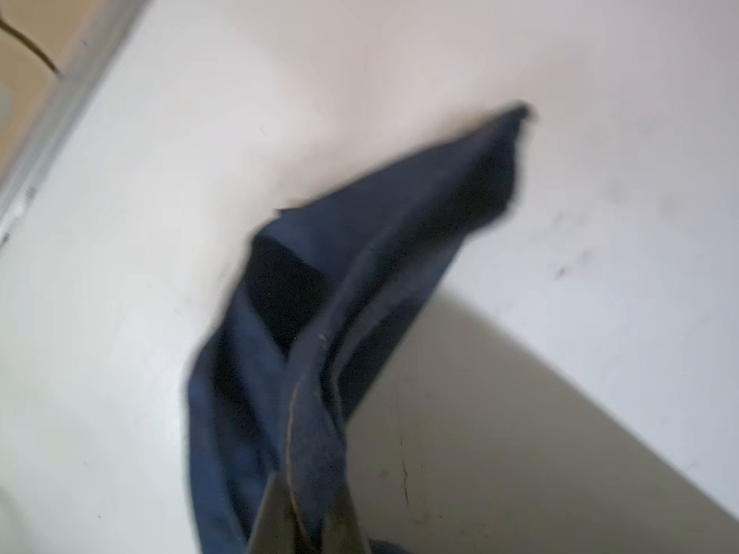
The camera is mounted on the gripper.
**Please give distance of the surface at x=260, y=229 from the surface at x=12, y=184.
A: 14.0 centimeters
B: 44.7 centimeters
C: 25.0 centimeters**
C

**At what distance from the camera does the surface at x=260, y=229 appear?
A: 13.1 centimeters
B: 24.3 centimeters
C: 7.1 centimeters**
B

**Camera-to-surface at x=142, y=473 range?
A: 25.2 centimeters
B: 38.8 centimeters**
A

